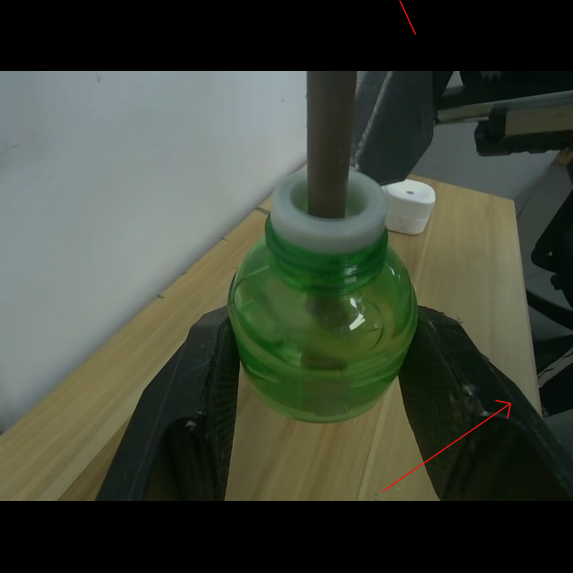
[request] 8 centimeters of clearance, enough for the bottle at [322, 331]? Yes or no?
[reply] yes
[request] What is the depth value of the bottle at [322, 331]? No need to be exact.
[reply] 7 centimeters
